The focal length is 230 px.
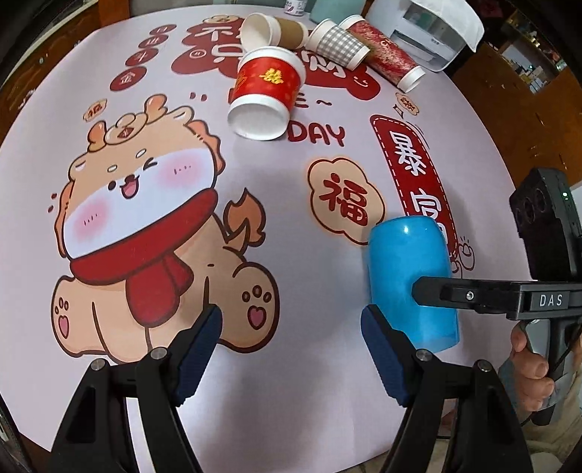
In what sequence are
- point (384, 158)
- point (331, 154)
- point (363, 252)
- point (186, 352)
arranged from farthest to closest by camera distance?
point (384, 158)
point (331, 154)
point (363, 252)
point (186, 352)

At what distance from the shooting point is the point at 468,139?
1.204 feet

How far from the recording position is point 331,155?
0.226 meters

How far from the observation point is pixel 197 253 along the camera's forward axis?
16.4 cm

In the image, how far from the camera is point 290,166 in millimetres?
208

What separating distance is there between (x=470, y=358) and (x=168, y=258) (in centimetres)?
36.4

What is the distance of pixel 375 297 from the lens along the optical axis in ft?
0.557

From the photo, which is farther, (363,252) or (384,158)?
(384,158)

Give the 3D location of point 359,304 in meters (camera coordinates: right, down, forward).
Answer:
(0.059, 0.057, 0.184)

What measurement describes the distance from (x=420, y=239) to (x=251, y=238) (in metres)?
0.133

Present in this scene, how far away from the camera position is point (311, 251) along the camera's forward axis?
0.615ft

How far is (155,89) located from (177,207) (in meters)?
0.179

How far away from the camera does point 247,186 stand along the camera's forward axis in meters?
0.191

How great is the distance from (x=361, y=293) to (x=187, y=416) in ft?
0.581

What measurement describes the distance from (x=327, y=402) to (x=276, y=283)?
110 millimetres

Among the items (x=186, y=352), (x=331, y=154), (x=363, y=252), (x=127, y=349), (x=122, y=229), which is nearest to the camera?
(x=186, y=352)

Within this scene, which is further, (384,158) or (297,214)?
(384,158)

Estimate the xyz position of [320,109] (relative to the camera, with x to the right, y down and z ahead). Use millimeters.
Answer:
(36, -154, 247)

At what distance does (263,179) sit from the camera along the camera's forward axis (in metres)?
0.197

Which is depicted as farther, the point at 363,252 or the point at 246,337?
the point at 363,252

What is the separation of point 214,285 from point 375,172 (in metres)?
0.199

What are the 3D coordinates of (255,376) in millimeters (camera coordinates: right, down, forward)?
(-26, 103, 146)

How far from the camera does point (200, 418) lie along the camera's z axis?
0.124 meters
